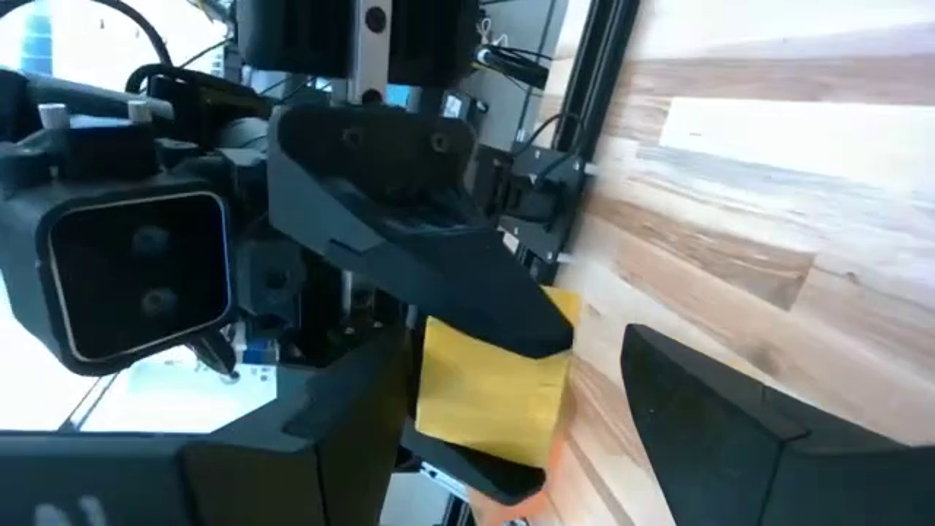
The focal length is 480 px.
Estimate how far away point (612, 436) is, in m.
0.45
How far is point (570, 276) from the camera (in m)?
0.56
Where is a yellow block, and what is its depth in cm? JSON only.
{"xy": [490, 387], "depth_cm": 10.0}
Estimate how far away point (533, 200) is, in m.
0.55
